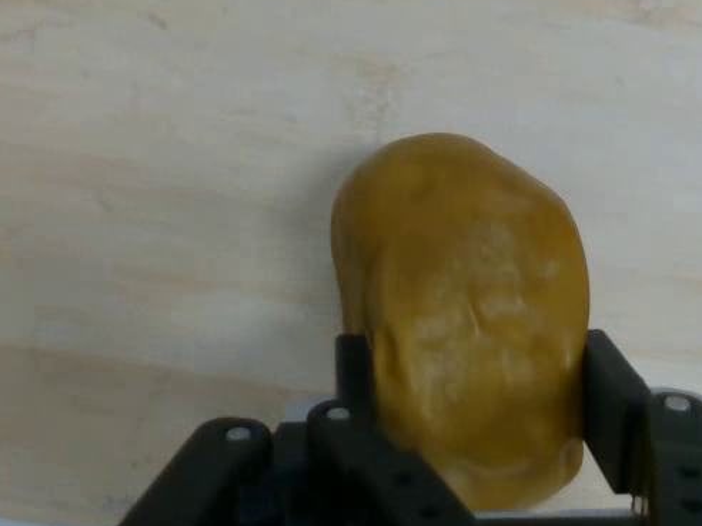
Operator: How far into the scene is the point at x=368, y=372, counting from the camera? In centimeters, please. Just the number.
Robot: 16.6
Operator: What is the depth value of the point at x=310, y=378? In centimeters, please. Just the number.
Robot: 22.5
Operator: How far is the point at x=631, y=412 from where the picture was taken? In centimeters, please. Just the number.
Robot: 15.3
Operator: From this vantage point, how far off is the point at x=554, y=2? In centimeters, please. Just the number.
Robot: 24.4
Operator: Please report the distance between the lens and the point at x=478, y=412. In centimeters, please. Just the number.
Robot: 16.5
